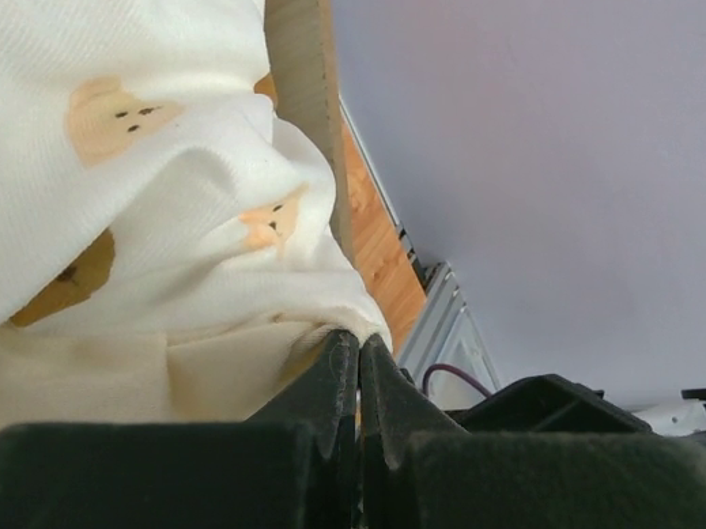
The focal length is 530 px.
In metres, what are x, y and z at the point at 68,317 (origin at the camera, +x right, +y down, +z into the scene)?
(-0.075, 0.014, 0.140)

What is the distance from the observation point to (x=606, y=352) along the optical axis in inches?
28.99

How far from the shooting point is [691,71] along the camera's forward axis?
52.3 cm

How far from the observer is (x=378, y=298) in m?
0.592

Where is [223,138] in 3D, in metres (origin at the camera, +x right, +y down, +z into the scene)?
(-0.035, -0.034, 0.145)

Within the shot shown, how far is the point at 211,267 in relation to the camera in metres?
0.146

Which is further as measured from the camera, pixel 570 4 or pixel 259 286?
pixel 570 4

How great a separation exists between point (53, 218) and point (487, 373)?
0.756 m

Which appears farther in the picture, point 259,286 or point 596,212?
point 596,212

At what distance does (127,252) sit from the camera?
13.7cm

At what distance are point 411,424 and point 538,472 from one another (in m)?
0.049

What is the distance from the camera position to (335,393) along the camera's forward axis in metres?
0.094

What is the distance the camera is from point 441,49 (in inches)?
24.11

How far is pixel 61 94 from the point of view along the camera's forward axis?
0.417 ft

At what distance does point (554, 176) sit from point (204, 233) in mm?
575

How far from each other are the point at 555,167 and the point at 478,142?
0.097 meters

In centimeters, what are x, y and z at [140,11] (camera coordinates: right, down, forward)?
(-5.3, -6.3, 13.3)

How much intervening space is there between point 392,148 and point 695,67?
34.3 cm

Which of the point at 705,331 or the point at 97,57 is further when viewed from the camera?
the point at 705,331

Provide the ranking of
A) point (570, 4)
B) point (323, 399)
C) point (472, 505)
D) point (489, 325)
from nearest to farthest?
point (472, 505), point (323, 399), point (570, 4), point (489, 325)

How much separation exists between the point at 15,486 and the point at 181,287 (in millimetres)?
115

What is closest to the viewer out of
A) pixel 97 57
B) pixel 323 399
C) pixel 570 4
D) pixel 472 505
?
pixel 472 505

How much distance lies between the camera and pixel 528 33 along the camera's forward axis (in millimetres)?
568
